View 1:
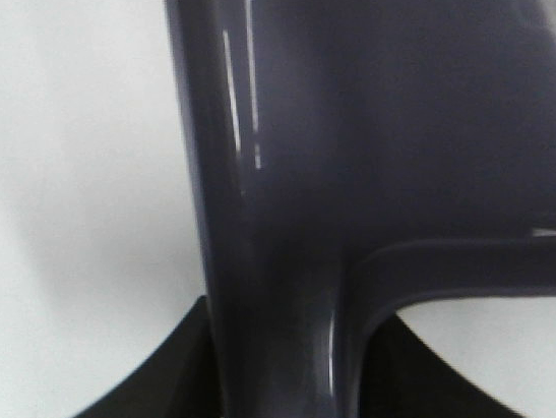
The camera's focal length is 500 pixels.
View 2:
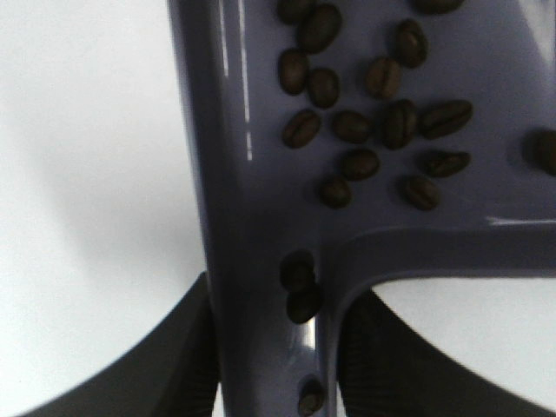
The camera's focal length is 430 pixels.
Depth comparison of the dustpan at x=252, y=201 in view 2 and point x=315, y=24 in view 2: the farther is the dustpan at x=252, y=201 in view 2.
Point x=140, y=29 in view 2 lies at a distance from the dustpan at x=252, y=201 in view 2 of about 55mm.
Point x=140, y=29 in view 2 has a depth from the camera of 115mm.
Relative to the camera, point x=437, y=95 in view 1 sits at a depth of 115mm.
